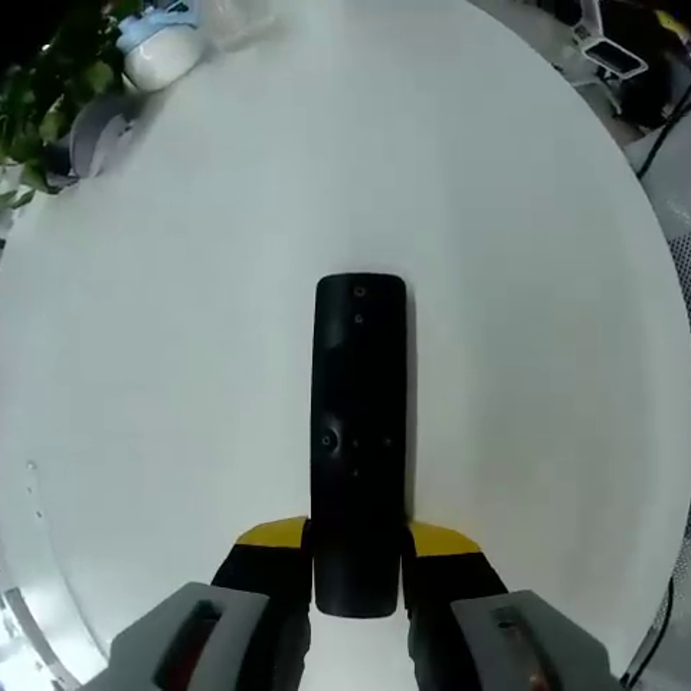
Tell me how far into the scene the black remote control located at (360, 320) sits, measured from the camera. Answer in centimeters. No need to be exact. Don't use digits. twelve centimetres
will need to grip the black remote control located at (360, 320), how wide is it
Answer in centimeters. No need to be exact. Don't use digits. four centimetres
